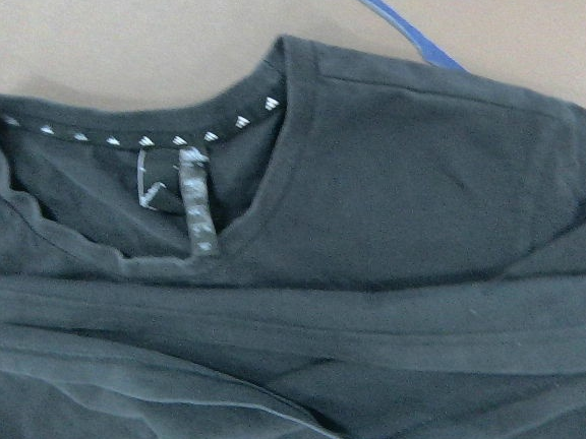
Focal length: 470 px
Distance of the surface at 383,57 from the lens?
24 centimetres
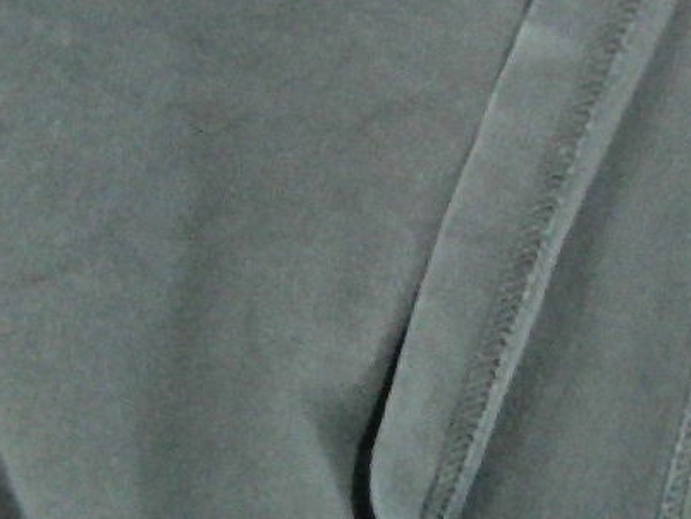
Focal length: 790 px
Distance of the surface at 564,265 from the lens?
18 centimetres
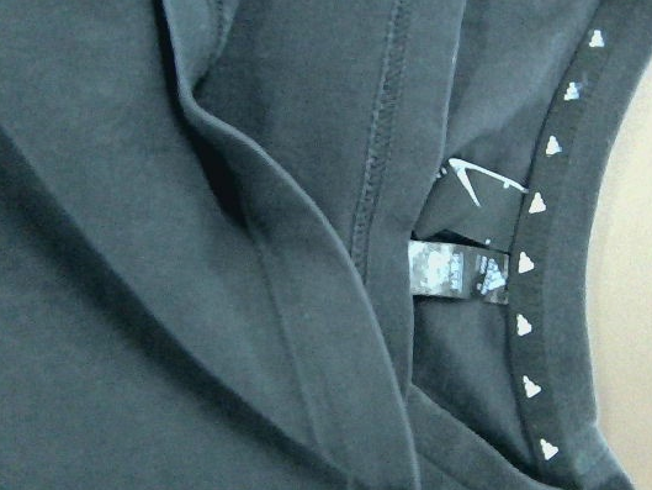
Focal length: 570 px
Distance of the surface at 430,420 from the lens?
18 centimetres
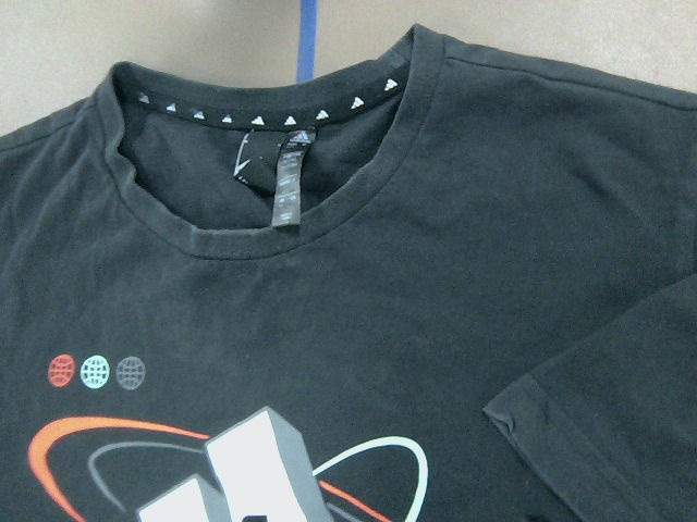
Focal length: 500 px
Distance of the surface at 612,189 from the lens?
23 centimetres
